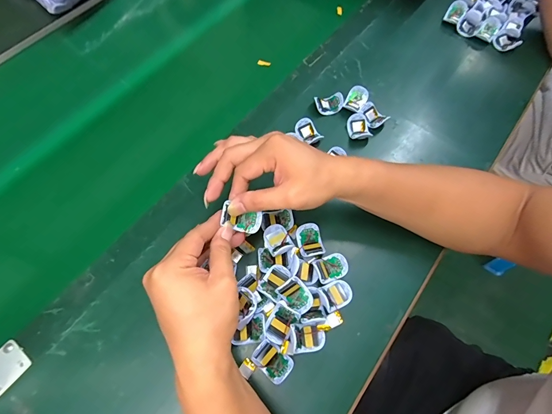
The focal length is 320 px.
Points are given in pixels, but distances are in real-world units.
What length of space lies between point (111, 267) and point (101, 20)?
539 millimetres

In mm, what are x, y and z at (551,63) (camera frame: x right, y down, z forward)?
(482, -251, 556)

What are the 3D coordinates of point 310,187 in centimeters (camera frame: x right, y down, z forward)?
(3.4, -2.0, 31.6)

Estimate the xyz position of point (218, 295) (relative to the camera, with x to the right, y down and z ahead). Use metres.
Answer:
(-0.049, 0.074, 0.269)

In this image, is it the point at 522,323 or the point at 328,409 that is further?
the point at 522,323

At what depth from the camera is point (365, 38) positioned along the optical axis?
56.2 centimetres

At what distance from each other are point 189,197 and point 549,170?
0.76m

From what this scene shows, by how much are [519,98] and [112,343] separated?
0.70m

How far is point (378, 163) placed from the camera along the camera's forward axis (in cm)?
35.6

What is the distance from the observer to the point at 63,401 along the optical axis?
33.3cm

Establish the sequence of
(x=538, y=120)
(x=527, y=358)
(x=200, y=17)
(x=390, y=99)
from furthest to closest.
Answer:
(x=200, y=17) → (x=527, y=358) → (x=538, y=120) → (x=390, y=99)

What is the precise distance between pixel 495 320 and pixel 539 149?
0.72 m

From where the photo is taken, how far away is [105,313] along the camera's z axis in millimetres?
366

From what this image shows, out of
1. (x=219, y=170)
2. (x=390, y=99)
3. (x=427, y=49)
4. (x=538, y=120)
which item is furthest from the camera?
(x=538, y=120)

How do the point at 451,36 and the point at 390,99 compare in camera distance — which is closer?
the point at 390,99

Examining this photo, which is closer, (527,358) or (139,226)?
(139,226)

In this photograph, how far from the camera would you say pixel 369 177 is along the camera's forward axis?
339mm

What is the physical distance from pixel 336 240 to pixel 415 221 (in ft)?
0.32

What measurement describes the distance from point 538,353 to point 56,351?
4.537 ft

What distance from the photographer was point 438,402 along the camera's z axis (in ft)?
1.42

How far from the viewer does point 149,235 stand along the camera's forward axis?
1.331 ft

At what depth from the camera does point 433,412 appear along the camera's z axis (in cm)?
43.0

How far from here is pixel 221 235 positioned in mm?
319
